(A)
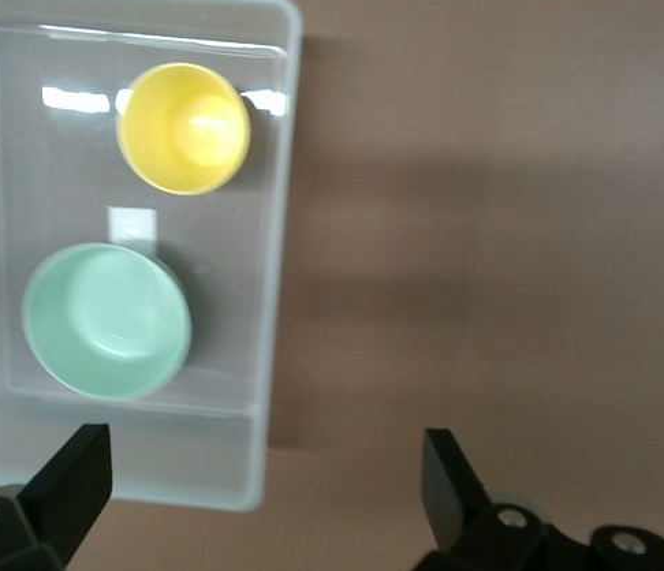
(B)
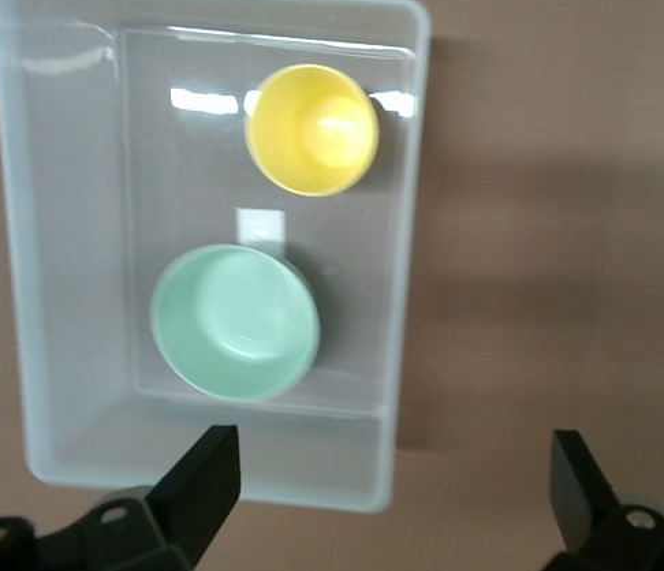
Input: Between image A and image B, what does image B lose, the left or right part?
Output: Right.
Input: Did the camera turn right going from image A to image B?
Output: No.
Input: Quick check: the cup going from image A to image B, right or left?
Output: Right.
